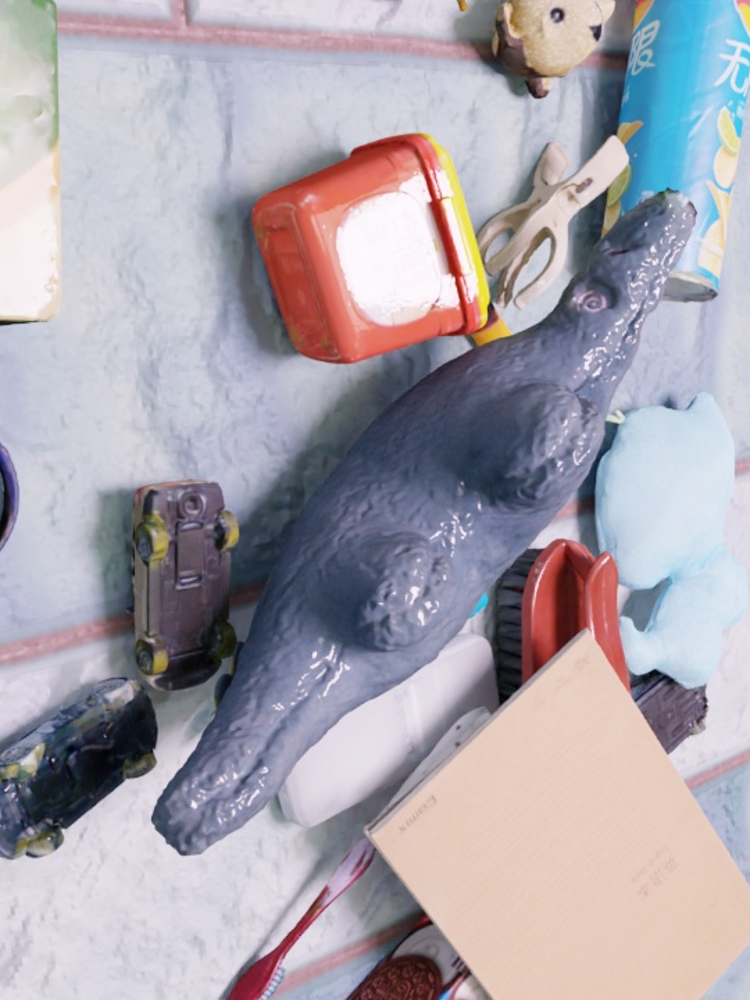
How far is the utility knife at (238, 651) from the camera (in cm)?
60.6
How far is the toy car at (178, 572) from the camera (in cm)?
54.1
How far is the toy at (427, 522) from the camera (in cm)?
56.3
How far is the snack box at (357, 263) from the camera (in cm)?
56.6
